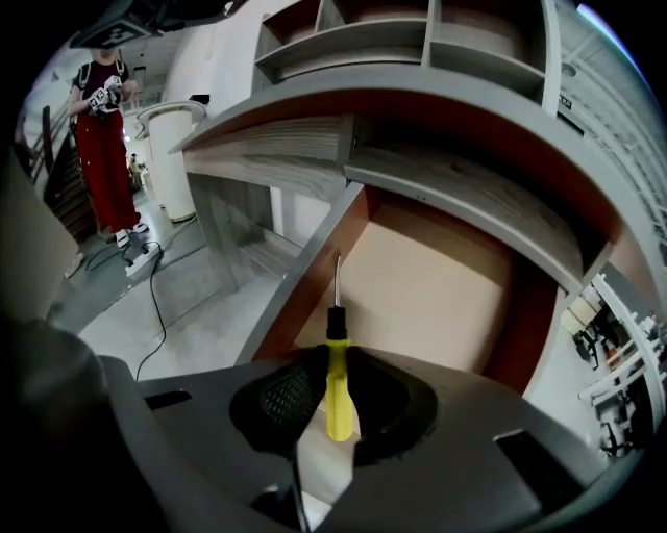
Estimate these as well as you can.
(1) Need depth of the surface at (x=281, y=371) from the camera. Give it in cm. Return JSON.
Solution: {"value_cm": 6.7}
(2) How far is the surface at (x=286, y=378) from me, looking through this camera in cm? Return JSON.
Solution: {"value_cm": 6.6}
(3) Depth to the surface at (x=301, y=401), please. Give it in cm. Return JSON.
Solution: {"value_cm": 7.5}
(4) The surface at (x=270, y=390) closer than 3 cm to the lens? Return JSON.
Solution: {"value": false}
(5) How far from the camera would you say the surface at (x=270, y=381) is in cm? Return JSON.
Solution: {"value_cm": 5.8}
(6) Along the viewing direction, how far away is the surface at (x=298, y=390) in cm? Return JSON.
Solution: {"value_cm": 7.4}
(7) How far do you reckon the surface at (x=281, y=371) is from the surface at (x=298, y=390) in cm? Return JSON.
Solution: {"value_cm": 2.1}
(8) Estimate how far from the lens the surface at (x=286, y=394) is. Give it in cm. Return JSON.
Solution: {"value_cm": 6.4}
